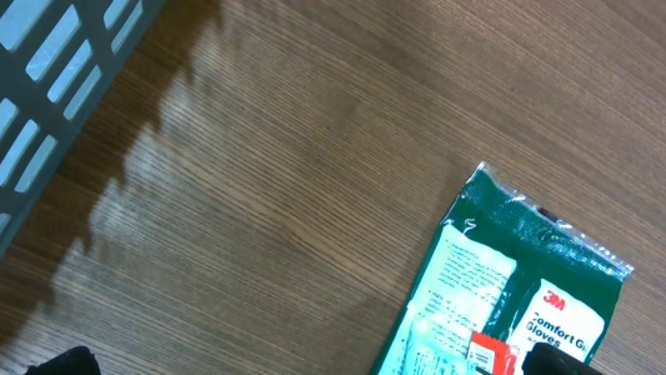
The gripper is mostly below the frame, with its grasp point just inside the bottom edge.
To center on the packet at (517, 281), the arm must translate right.
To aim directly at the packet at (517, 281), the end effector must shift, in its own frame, down.
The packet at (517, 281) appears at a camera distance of 10.1 inches.
